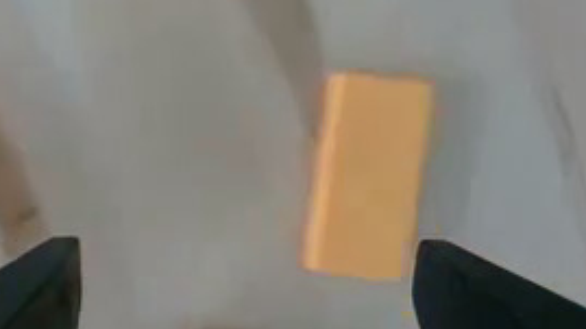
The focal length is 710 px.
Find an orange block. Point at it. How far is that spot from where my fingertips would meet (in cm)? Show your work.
Where the fingertips would meet: pixel (262, 276), depth ≈ 11.0 cm
Orange block: pixel (377, 105), depth ≈ 20.3 cm
Forward = object depth - fingertip depth = 20.3 - 11.0 = 9.3 cm
Right of the fingertips ≈ 4.2 cm
Down from the fingertips ≈ -3.3 cm
Distance = √(forward² + right² + down²) = √(9.3² + 4.2² + (-3.3)²) = 10.7 cm
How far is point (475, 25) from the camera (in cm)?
21.4
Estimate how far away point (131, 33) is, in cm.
21.2
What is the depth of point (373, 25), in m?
0.214
